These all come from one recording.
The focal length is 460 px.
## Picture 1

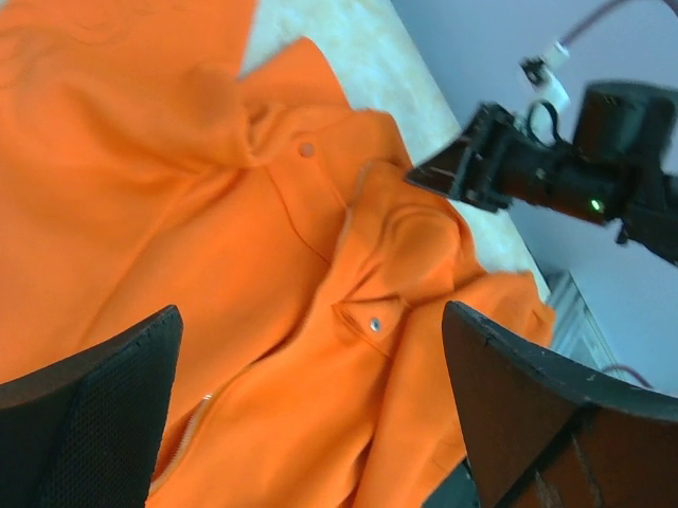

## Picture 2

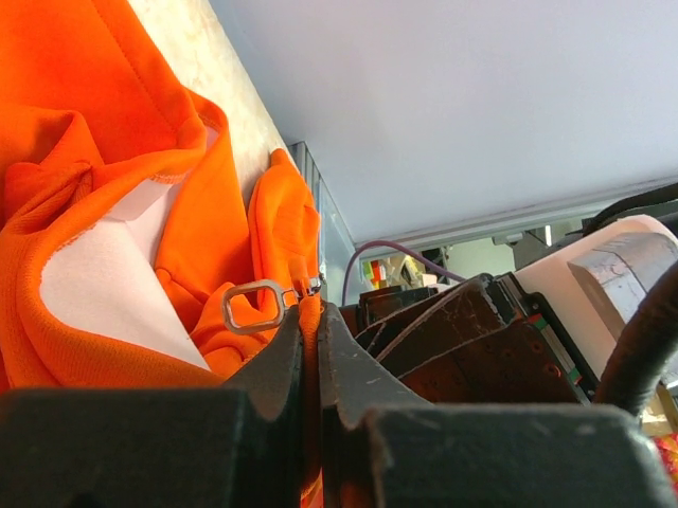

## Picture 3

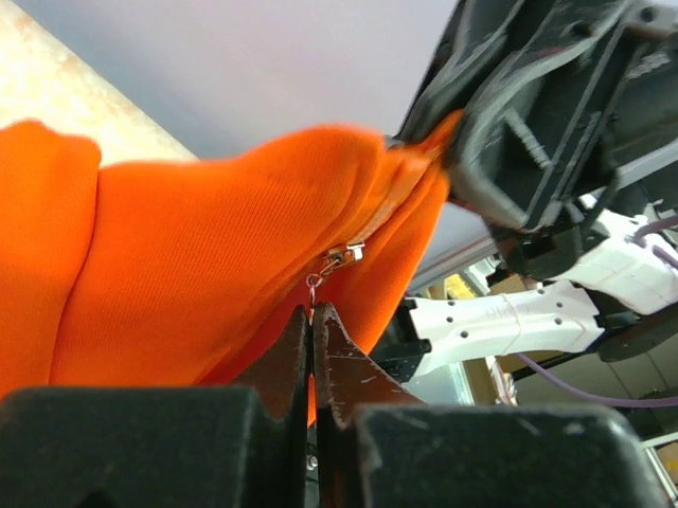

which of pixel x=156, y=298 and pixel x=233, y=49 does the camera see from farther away Pixel x=233, y=49
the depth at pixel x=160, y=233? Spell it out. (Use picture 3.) Twelve centimetres
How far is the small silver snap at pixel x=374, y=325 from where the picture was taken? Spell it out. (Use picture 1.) Forty-nine centimetres
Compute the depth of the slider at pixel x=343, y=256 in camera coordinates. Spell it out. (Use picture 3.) Twelve centimetres
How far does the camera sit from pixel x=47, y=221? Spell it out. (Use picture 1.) Thirty-four centimetres
